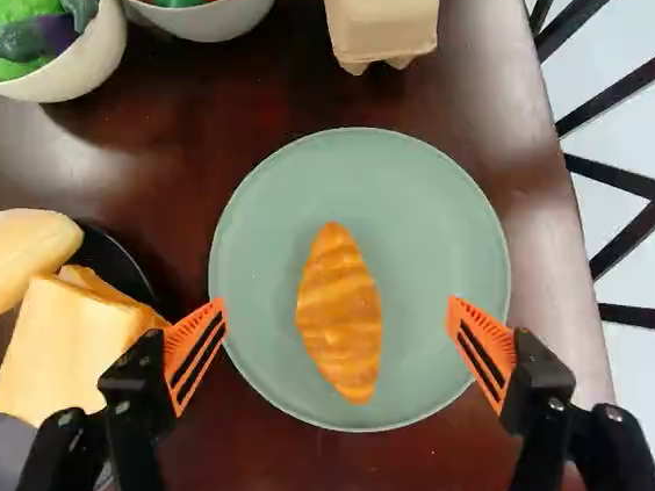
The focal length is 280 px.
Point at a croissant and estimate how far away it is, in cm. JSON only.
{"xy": [339, 312], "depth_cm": 20.3}
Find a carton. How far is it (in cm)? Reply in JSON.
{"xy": [382, 4], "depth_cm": 21.9}
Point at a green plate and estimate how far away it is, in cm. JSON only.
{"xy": [446, 217], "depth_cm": 24.9}
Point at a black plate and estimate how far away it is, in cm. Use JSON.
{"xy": [116, 262], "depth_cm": 25.0}
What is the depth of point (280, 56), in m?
0.286
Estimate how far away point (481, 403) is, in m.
0.233
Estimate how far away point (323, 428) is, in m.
0.234
